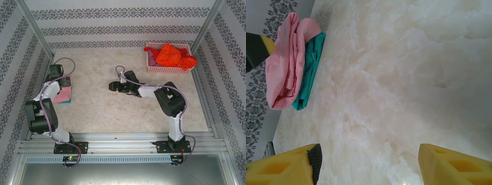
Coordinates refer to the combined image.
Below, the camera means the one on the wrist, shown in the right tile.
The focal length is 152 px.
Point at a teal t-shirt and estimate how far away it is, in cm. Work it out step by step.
Position in the image: (310, 65)
Edge pixels: (298, 110), (316, 35)
Size in the image = sqrt((316 - 298)^2 + (110 - 35)^2) = 77 px
Physical size ≈ 17.5 cm
Depth = focal length * physical size / size in the image = 152 * 17.5 / 77 = 34.5 cm
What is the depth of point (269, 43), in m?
0.271
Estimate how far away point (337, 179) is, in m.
0.215
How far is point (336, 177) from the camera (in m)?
0.218
